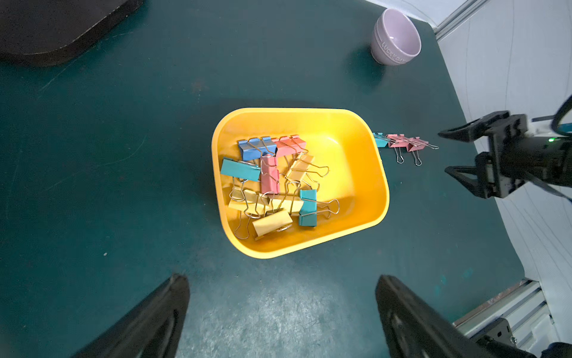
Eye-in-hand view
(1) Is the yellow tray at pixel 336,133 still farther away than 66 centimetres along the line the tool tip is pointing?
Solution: no
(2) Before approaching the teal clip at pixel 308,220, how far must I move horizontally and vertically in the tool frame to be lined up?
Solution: 3.7 centimetres to the right and 10.0 centimetres down
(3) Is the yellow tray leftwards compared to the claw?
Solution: no
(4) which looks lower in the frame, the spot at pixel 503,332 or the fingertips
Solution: the spot at pixel 503,332
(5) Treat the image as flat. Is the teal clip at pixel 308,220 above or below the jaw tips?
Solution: above
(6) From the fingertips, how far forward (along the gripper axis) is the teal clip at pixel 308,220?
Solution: 16.8 centimetres
